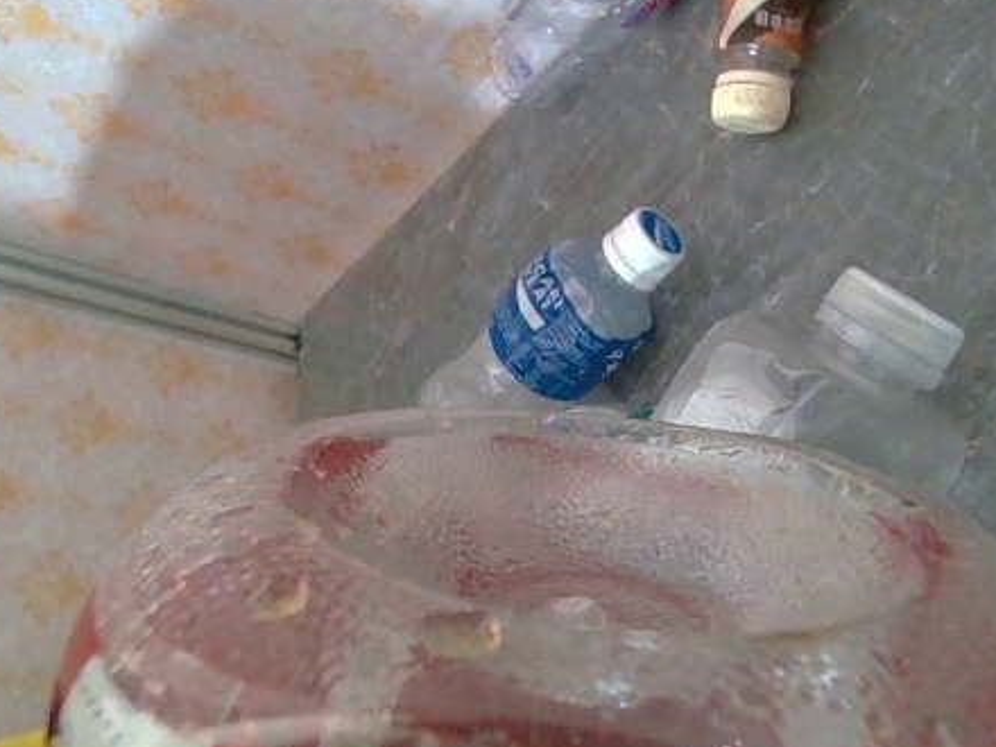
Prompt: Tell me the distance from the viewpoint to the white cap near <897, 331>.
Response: 0.245 m

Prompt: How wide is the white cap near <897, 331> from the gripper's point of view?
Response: 0.019 m

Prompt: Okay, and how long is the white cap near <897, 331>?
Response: 0.038 m

